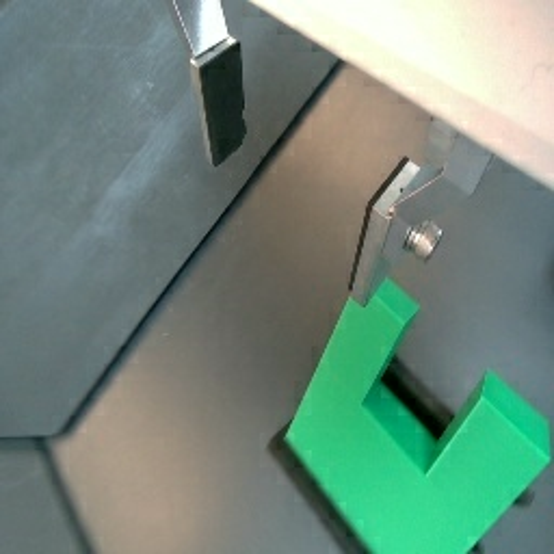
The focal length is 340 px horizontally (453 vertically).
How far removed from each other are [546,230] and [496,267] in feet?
0.144

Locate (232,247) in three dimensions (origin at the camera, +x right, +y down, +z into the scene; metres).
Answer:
(-0.036, -0.020, 0.316)

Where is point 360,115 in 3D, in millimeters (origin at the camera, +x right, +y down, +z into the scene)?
(87, -118, 328)

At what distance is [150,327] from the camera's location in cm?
31.1

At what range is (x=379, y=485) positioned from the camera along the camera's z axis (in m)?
0.189

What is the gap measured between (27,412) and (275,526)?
0.220 metres

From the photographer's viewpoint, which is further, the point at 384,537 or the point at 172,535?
the point at 172,535

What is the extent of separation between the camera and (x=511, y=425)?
0.481ft

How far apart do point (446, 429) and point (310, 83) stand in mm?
267

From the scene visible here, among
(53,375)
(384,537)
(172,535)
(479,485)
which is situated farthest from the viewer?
(53,375)

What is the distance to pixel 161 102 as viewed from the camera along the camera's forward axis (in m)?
0.295

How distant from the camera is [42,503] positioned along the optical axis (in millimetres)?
271

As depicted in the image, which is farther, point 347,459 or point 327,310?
point 327,310

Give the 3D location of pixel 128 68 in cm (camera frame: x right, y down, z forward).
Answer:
(-12.0, -13.3, 28.4)

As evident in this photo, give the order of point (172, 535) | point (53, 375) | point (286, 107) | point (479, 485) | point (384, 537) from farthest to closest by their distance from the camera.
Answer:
point (286, 107) → point (53, 375) → point (172, 535) → point (384, 537) → point (479, 485)

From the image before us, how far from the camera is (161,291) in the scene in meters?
0.310

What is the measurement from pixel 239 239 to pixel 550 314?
248 mm

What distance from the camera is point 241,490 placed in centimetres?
25.2

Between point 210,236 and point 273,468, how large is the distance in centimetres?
16.6

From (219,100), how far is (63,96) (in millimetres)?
202

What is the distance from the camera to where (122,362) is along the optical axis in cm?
30.7

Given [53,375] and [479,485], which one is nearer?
[479,485]

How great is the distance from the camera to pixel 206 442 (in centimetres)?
26.9
